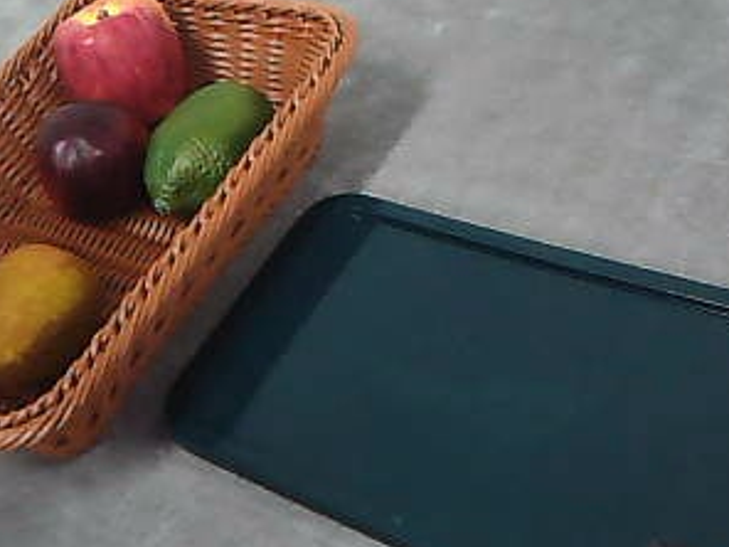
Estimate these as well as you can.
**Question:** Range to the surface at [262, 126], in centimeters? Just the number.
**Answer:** 54.8

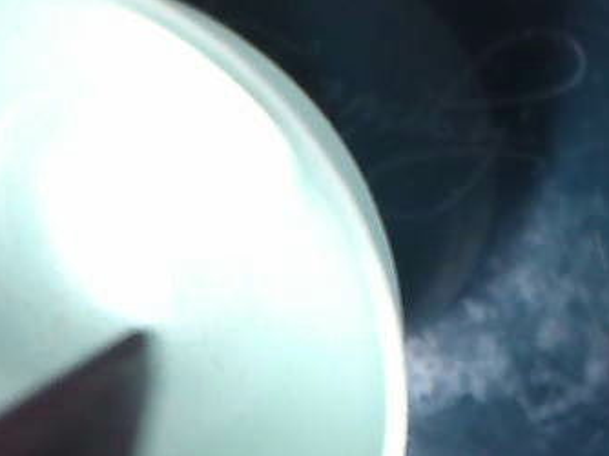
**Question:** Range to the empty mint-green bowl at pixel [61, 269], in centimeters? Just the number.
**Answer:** 16.9

